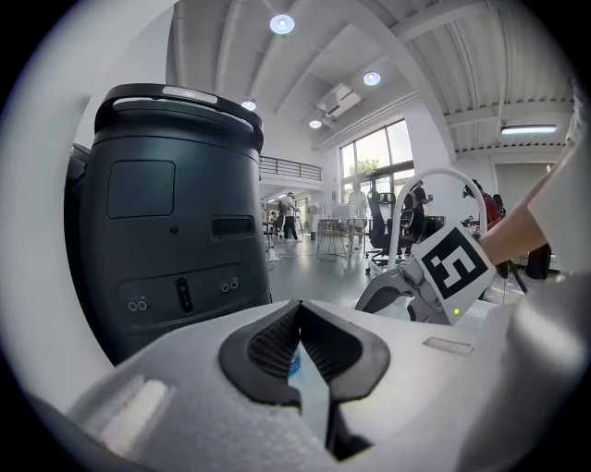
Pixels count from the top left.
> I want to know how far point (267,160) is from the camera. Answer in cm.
About 532.8 centimetres from the camera.
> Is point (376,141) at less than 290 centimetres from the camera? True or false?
False
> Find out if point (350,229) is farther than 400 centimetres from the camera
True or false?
False
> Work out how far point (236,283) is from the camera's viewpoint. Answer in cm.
The depth is 36.7 centimetres.
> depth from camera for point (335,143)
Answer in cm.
574.0 centimetres, roughly.
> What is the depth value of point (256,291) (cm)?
Point (256,291) sits about 42.7 centimetres away.
